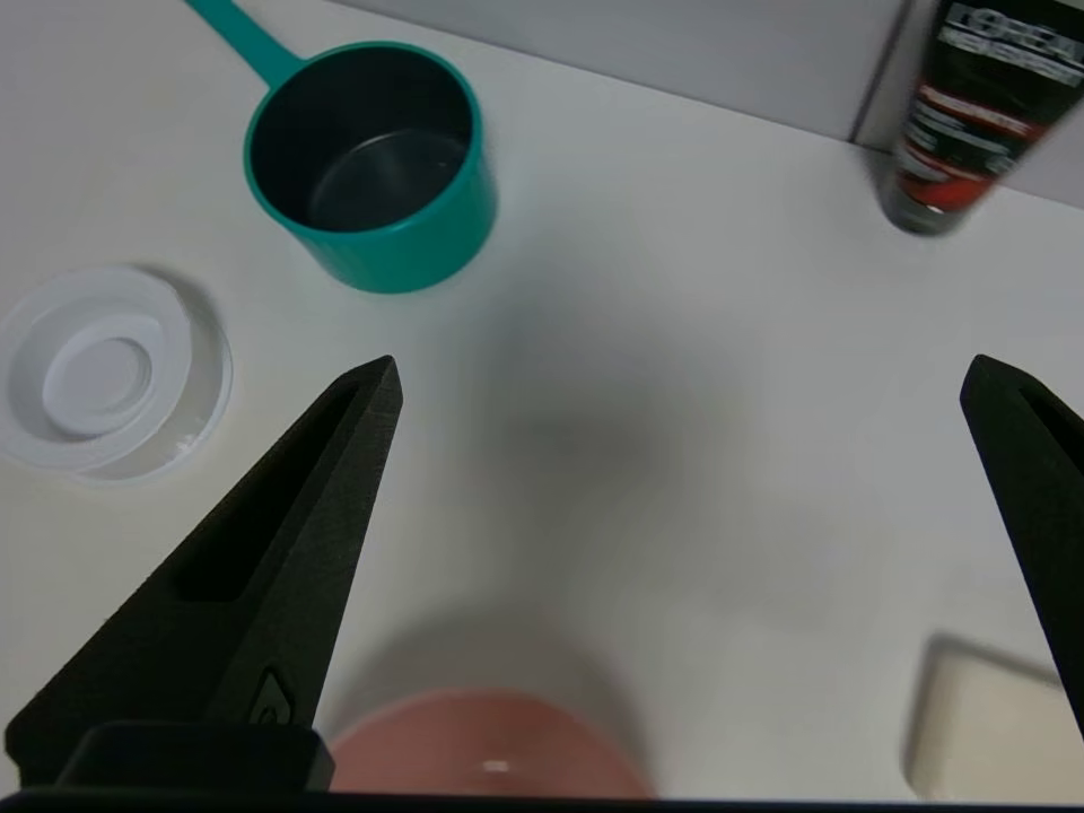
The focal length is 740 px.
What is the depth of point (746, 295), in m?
0.384
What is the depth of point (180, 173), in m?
0.422
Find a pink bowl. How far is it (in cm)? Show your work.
Position in the image: (461, 741)
Opposite edges: (339, 738), (612, 745)
Size in pixels = √((612 − 339)² + (745 − 738)²) = 273 px
Real size ≈ 9.9 cm
Distance = focal length × real size / size in pixels = 740 × 9.9 / 273 = 26.8 cm
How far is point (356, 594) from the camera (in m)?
0.340
